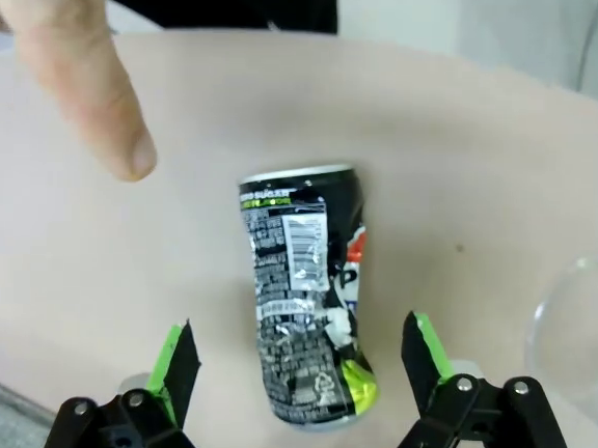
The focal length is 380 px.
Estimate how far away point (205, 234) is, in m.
0.19
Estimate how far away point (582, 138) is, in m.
0.15
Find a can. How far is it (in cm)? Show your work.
Pixel: (305, 304)
Opposite edges: (256, 304), (357, 292)
Size in the image = √((357 − 256)² + (304 − 292)²) = 102 px
True size ≈ 4.1 cm
Distance from the camera = focal length × true size / size in the image = 380 × 4.1 / 102 = 15.3 cm
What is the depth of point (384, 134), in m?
0.17
